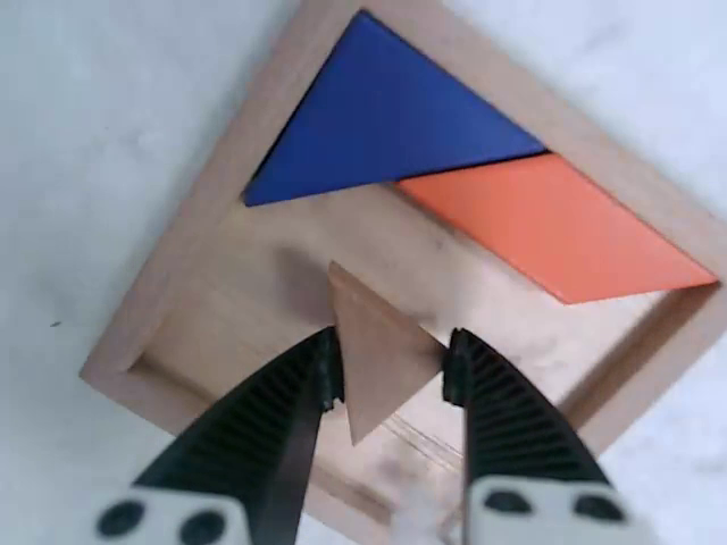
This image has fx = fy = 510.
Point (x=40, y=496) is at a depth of 14.1 cm.
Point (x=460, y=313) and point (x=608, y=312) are 3.3 cm apart.
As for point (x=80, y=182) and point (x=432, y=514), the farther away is point (x=432, y=514).
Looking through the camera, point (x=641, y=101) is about 9.7 cm away.
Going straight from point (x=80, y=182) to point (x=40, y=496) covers 9.5 cm.
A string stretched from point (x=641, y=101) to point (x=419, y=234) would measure 4.9 cm.
